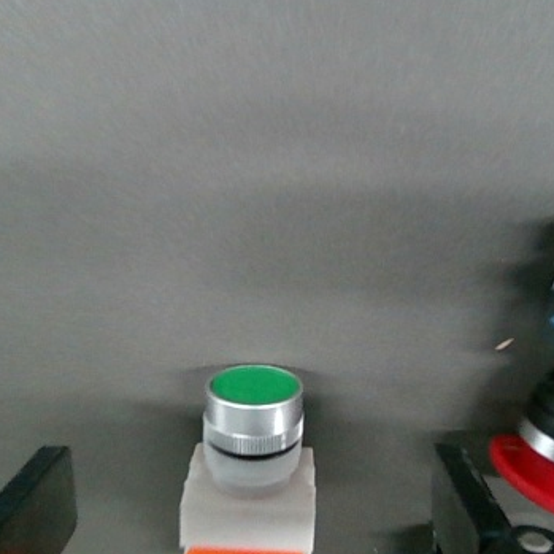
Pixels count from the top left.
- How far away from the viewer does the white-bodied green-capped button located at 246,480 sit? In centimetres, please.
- Roughly 16.1 cm
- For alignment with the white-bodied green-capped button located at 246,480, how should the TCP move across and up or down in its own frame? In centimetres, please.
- 0.2 cm left and 0.3 cm up
